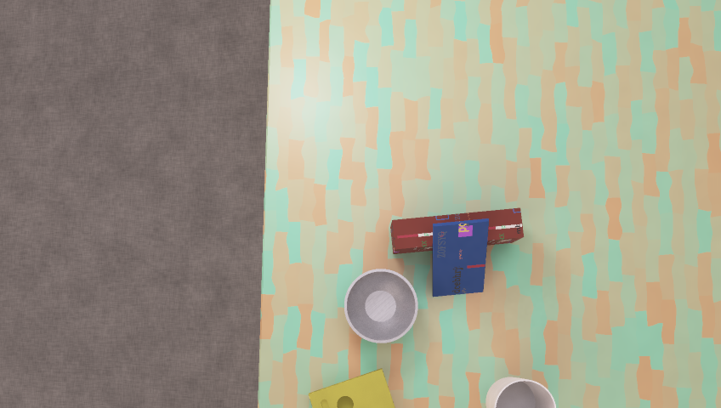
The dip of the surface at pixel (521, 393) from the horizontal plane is 0 degrees.
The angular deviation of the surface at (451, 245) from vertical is 35 degrees.
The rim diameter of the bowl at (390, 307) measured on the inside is 2.9 inches.
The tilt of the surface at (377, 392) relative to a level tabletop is 0 degrees.
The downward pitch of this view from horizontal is 82 degrees.
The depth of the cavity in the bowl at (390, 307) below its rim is 1.4 inches.
